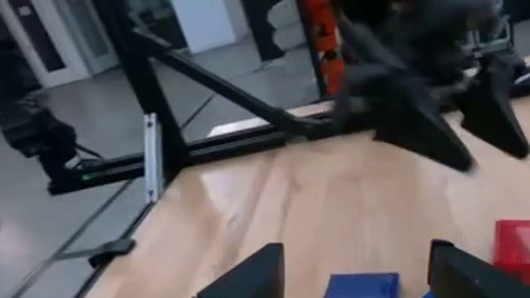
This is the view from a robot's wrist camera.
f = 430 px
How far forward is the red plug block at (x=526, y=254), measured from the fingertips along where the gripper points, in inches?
7.6in.

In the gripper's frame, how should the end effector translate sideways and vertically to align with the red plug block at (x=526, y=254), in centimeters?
Right 15.3cm / down 10.8cm.

